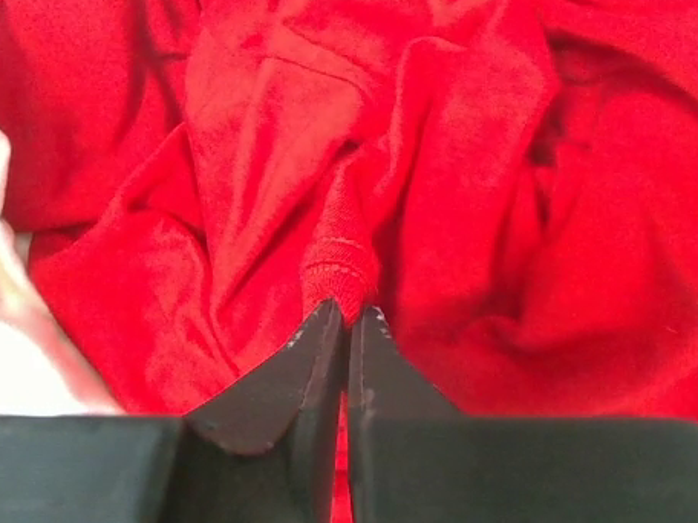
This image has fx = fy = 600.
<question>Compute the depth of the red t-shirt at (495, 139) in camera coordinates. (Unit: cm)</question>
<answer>15.8 cm</answer>
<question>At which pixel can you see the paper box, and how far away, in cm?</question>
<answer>no paper box visible</answer>
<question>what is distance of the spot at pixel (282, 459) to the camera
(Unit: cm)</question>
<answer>6.4 cm</answer>
